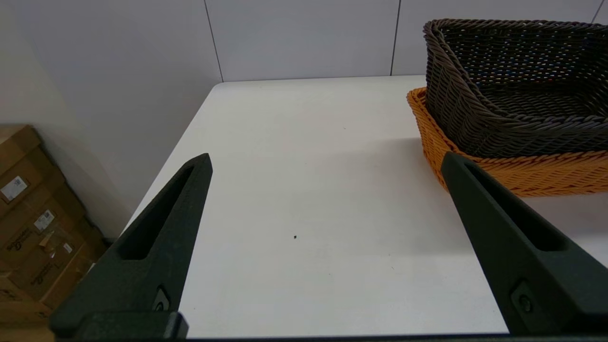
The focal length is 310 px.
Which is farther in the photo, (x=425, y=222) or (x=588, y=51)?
(x=588, y=51)

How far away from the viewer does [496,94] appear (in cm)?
50.2

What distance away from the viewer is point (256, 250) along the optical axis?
0.353 meters

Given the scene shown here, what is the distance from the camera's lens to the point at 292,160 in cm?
48.2

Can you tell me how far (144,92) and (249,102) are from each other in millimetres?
308

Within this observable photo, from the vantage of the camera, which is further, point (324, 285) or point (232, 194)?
point (232, 194)

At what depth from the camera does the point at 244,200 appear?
41.5 centimetres

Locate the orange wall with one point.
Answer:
(517, 174)

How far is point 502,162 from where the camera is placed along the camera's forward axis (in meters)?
0.324

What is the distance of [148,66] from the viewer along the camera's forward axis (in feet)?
2.317

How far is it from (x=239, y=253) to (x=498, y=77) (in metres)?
0.477

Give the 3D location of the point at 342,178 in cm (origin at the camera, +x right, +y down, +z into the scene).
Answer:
(4.9, 0.5, 44.5)

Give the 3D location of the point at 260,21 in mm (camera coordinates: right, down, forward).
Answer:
(-102, -322, 640)

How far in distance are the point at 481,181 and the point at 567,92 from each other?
1.867 feet

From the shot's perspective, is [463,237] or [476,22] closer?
[463,237]

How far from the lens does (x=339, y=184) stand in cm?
43.4

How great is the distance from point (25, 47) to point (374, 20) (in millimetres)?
783

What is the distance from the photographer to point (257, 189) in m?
0.431
